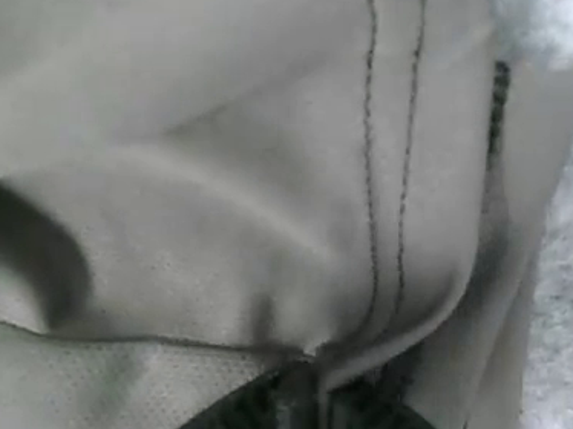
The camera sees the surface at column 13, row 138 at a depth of 12 cm.
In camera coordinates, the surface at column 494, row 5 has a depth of 11 cm.
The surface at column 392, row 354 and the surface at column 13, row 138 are 7 cm apart.
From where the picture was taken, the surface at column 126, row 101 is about 12 cm away.
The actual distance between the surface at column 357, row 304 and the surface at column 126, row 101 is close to 5 cm.
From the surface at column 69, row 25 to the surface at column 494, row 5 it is 7 cm.
